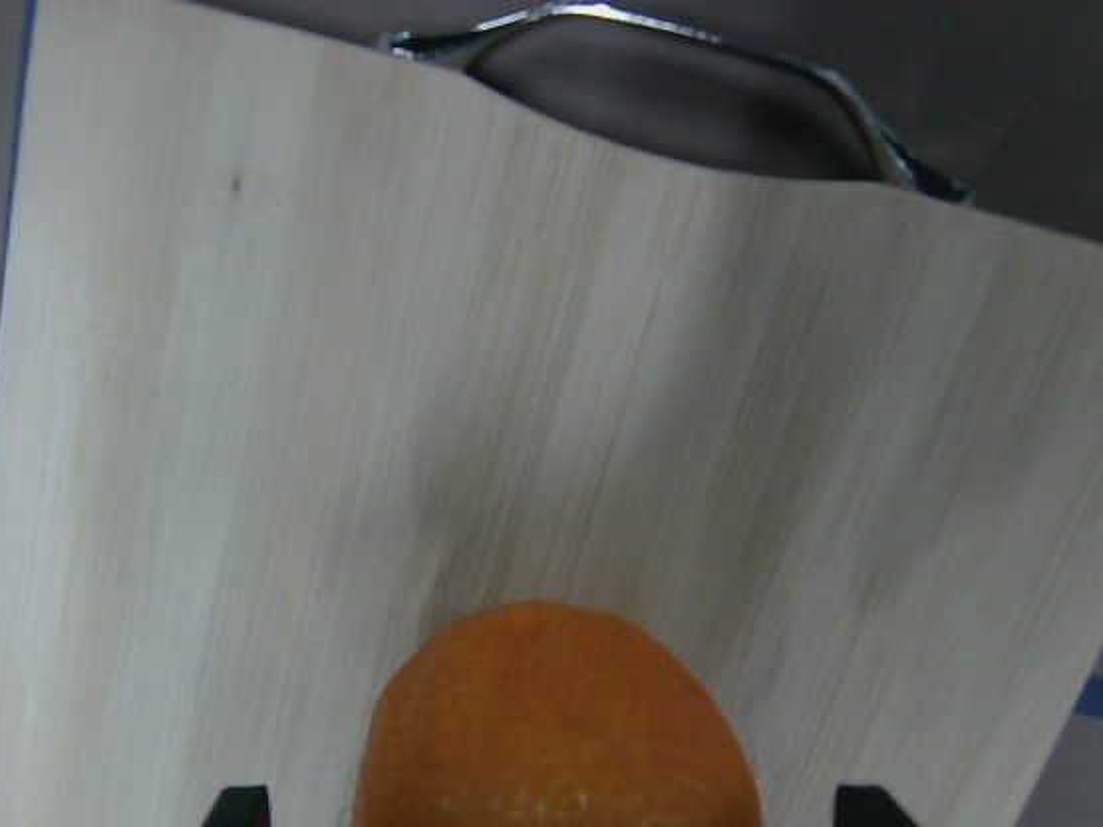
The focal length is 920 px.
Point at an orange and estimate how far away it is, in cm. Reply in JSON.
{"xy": [557, 804], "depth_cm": 13.4}
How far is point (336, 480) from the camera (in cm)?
17.6
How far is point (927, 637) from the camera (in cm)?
17.9
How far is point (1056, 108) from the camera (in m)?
0.160
